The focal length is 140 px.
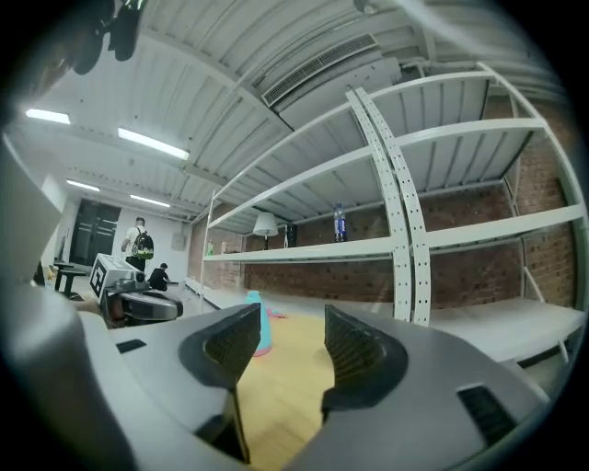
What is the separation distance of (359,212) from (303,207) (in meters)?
0.489

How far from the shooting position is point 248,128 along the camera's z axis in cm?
170.4

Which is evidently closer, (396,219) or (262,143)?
(396,219)

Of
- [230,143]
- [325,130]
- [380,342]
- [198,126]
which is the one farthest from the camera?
[230,143]

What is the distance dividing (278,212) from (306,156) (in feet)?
1.823

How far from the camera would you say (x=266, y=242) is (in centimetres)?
114.0

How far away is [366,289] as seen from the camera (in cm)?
97.0

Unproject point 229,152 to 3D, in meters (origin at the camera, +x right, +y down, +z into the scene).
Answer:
(-1.093, -1.505, 2.140)

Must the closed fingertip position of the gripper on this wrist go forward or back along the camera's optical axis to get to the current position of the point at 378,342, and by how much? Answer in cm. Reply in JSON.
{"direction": "back", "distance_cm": 5.4}

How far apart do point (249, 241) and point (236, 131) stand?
1.721m

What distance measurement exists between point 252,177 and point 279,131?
3.508 ft

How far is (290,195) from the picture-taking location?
0.970m

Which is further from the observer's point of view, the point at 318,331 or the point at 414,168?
the point at 414,168

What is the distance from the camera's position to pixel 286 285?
4.879 ft

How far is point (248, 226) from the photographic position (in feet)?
5.537

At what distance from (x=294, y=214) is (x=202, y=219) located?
14.084ft

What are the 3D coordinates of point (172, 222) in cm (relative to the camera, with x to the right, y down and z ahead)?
(-475.4, -58.7, 458.7)

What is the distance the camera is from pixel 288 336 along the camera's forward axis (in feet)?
1.144

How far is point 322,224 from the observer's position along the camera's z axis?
1342 millimetres

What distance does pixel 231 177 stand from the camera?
9.351 ft

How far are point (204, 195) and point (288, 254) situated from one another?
398.2 centimetres

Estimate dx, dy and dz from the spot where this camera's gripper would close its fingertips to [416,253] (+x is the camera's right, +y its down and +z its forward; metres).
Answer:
(0.406, 0.000, 0.248)

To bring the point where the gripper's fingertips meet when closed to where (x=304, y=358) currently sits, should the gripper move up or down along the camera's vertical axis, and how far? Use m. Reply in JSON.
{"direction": "down", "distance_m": 0.207}

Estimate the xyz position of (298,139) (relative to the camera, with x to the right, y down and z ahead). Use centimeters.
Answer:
(5.5, -71.9, 90.5)

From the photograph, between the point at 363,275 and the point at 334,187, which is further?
the point at 363,275

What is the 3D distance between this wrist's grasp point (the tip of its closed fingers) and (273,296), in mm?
1368

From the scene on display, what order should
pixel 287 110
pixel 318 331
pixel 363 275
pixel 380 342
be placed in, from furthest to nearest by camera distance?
1. pixel 287 110
2. pixel 363 275
3. pixel 318 331
4. pixel 380 342
